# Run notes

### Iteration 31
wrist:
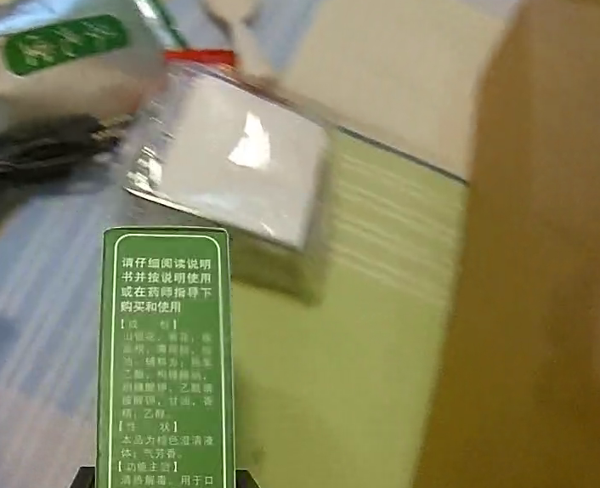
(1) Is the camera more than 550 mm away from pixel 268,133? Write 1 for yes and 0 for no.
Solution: 0

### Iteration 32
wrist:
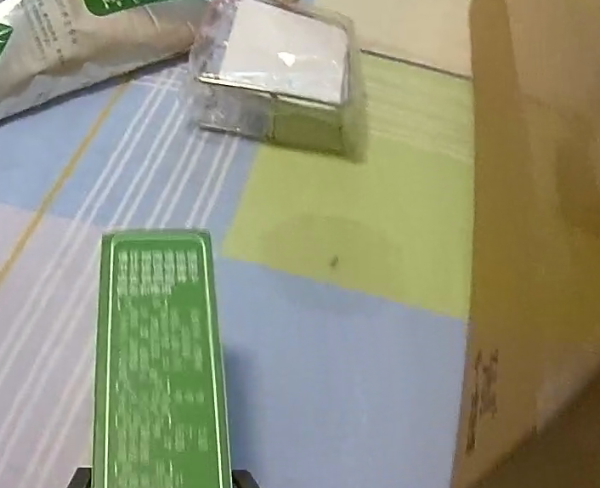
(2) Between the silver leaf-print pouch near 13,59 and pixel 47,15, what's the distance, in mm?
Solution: Estimated: 27 mm.
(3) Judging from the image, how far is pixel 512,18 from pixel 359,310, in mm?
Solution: It's about 148 mm.
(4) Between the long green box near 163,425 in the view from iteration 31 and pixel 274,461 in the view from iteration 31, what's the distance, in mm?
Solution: I'd say 97 mm.
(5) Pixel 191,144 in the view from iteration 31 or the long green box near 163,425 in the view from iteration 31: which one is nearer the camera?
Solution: Looks like the long green box near 163,425 in the view from iteration 31.
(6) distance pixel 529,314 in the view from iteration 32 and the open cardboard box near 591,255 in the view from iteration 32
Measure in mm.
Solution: Roughly 38 mm.
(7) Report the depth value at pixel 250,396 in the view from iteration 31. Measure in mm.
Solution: Its depth is about 211 mm.
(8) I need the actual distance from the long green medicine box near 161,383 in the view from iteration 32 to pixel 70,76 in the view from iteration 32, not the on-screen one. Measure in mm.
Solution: Just about 219 mm.
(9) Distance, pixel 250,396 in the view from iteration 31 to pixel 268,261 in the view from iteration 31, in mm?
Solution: ~48 mm
